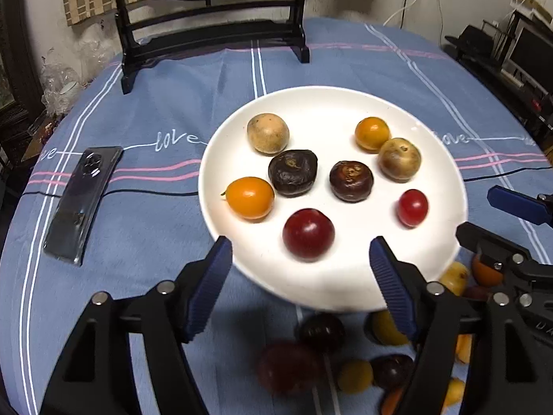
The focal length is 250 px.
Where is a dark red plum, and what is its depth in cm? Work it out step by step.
Location: (308, 235)
Endpoints: (291, 253), (325, 215)
Size in pixels = √((325 - 291)² + (253 - 215)²) = 51 px
True size ≈ 3.7 cm
Distance = focal length × true size / size in pixels = 250 × 3.7 / 51 = 18.1 cm
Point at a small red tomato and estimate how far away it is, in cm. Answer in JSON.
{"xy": [411, 206], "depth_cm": 19.3}
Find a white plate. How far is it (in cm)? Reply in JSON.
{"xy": [332, 104], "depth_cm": 29.5}
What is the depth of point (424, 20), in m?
0.99
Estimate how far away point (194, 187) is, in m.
0.22
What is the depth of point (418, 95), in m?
0.36
